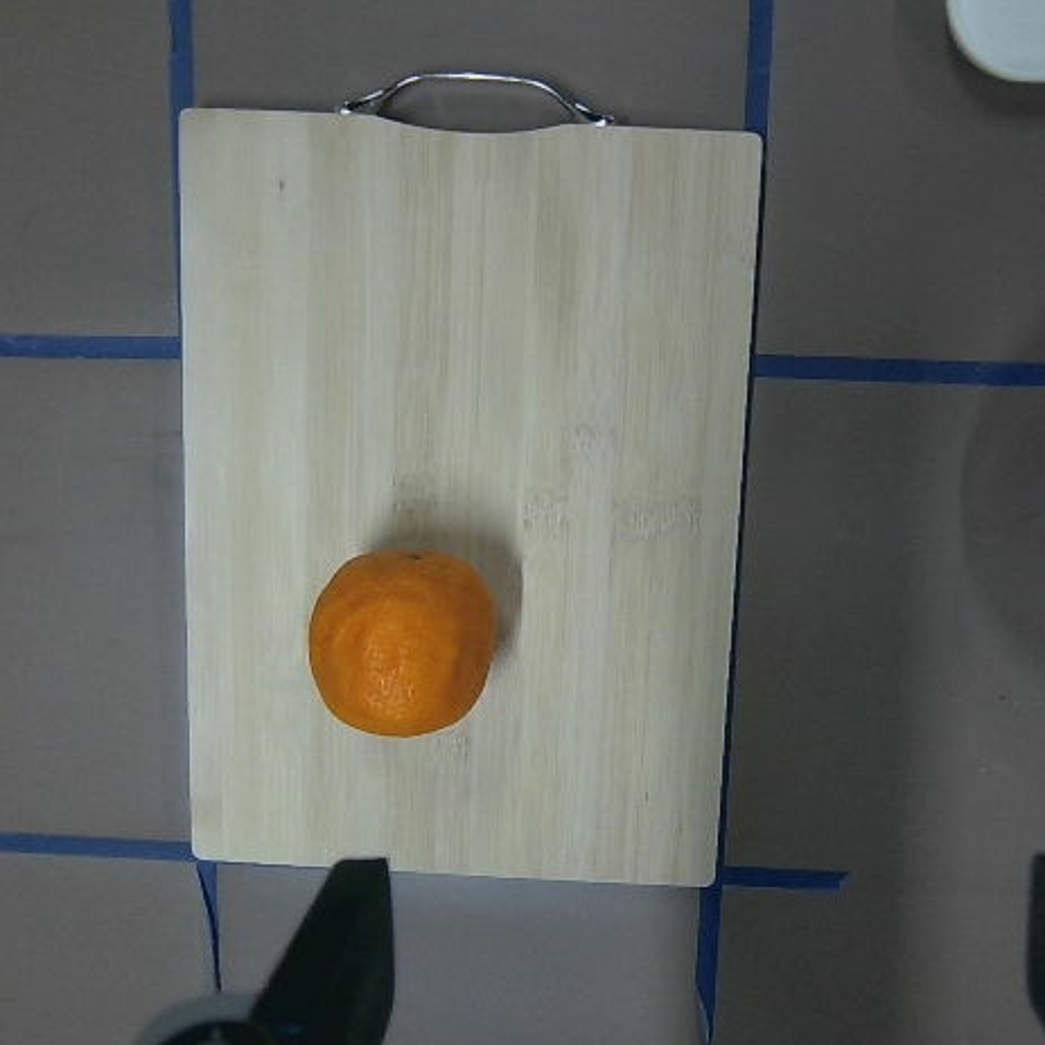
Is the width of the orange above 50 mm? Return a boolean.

True

